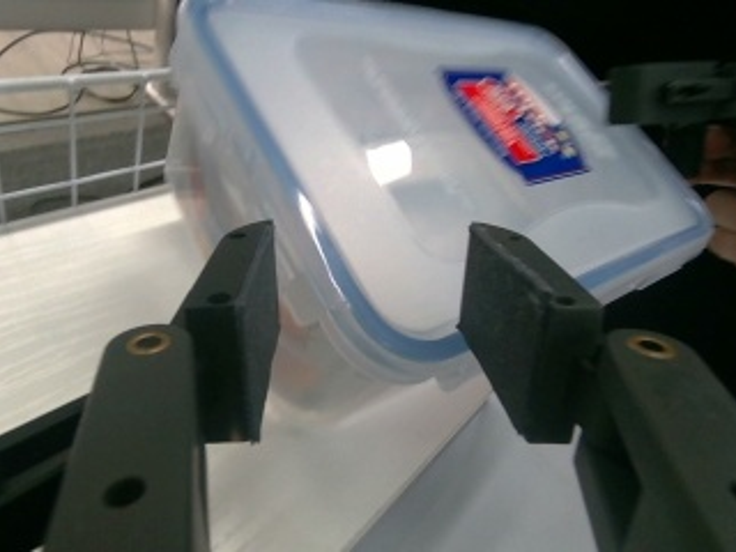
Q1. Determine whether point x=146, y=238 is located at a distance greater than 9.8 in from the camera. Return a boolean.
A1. true

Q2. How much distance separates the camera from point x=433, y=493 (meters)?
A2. 0.381

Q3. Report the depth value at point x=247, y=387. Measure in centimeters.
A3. 8.3

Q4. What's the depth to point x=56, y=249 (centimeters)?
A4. 41.1

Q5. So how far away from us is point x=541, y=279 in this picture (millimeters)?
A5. 89

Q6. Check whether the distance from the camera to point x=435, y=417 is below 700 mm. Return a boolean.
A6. true

